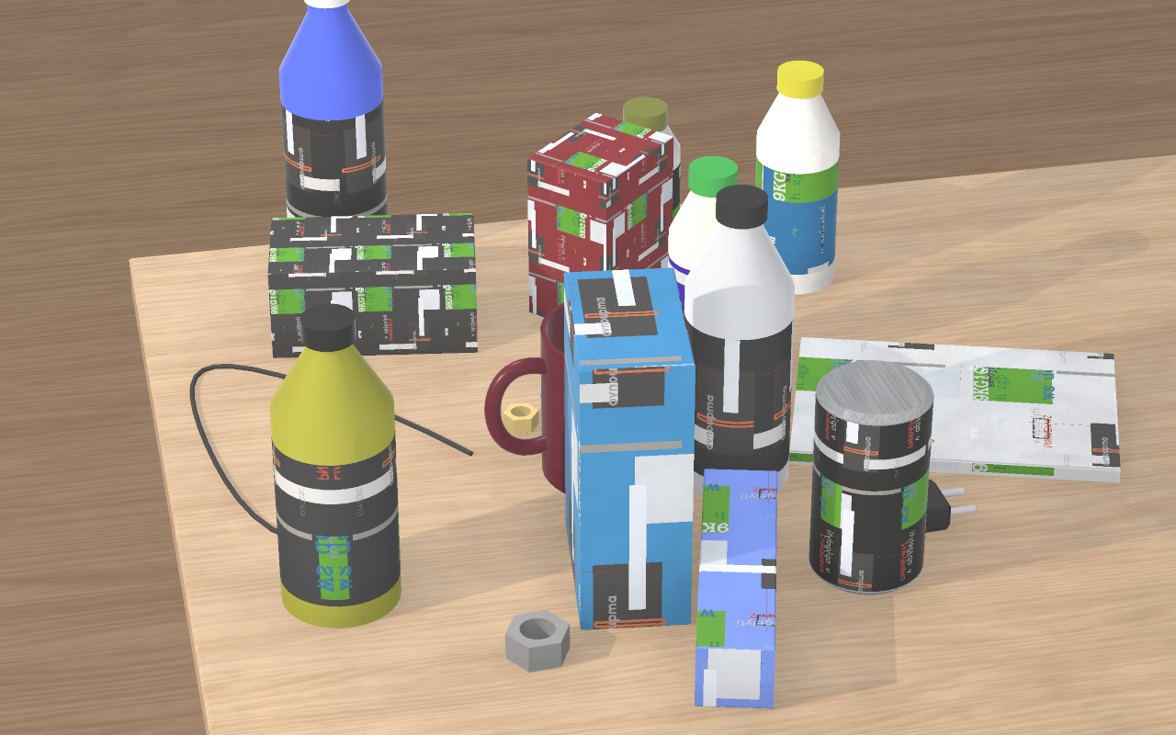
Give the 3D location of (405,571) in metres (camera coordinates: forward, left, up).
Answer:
(1.877, 0.106, -0.118)

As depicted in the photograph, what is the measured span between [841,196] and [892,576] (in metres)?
0.484

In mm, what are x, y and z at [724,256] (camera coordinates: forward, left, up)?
(1868, -79, 64)

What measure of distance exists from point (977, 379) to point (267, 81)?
2.440 m

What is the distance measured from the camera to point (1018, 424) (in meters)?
1.994

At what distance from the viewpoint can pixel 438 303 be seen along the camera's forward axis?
2.066 metres

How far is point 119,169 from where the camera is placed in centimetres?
413.5

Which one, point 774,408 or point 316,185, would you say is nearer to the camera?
point 774,408

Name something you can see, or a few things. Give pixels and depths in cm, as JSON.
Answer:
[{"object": "bottle", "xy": [740, 342], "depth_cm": 187.8}, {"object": "box", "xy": [597, 205], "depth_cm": 205.4}]

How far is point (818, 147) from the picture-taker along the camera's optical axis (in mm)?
2098

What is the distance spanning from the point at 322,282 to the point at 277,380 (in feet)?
0.227

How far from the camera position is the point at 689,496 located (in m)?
1.786

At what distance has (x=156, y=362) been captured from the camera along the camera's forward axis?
2.077 metres

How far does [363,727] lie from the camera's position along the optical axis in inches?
68.96

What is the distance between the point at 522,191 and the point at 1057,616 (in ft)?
7.546

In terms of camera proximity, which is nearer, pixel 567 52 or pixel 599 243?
pixel 599 243

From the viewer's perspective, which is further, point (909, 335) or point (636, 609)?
point (909, 335)

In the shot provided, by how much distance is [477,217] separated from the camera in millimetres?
4025
